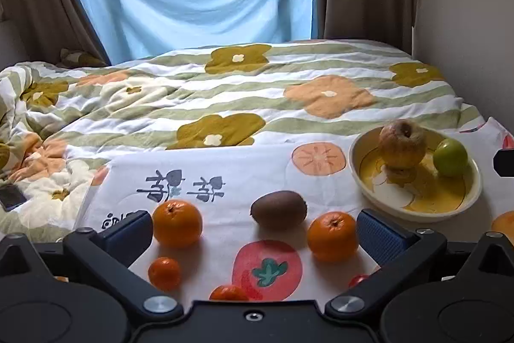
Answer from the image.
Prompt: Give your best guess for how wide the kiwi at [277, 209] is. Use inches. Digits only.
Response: 1.9

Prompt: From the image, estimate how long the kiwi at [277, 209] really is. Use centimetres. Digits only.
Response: 6.7

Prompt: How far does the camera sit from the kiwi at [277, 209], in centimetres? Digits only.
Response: 36.4

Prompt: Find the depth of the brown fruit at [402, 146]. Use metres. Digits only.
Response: 0.396

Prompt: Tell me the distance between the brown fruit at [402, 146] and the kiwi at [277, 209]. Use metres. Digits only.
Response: 0.191

